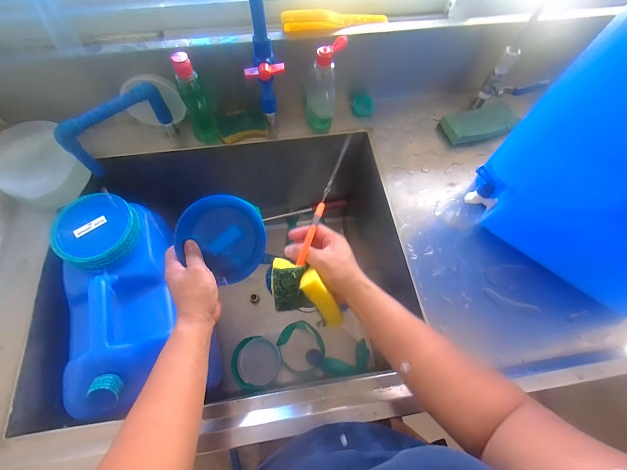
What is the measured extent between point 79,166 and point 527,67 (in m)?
0.819

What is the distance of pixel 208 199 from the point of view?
16.28 inches

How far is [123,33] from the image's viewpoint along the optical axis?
1.782 feet

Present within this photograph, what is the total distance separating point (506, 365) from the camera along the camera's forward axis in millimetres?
461

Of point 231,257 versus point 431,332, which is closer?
point 431,332

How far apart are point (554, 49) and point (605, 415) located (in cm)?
110.8

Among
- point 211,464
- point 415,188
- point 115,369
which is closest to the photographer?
point 115,369

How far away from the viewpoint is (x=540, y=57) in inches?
21.12

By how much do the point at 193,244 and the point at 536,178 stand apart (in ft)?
1.577

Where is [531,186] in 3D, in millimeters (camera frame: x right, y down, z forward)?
(300, -67, 427)

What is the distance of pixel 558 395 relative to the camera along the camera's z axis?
3.529 ft

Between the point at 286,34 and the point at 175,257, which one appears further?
the point at 286,34

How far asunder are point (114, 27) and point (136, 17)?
0.141ft

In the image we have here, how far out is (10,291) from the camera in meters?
0.467

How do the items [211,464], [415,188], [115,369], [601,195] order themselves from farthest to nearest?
[211,464] > [415,188] > [115,369] > [601,195]

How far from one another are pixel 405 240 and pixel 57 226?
55.8 cm

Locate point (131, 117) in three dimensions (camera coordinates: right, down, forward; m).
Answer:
(-0.374, -0.241, 0.612)

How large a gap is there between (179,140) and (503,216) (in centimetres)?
61.8

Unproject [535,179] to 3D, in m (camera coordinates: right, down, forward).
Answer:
(0.300, -0.074, 0.418)

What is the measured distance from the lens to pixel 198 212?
0.423m

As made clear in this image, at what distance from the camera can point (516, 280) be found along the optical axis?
515 mm

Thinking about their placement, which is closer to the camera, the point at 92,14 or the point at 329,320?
the point at 329,320

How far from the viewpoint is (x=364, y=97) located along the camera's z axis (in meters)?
0.660
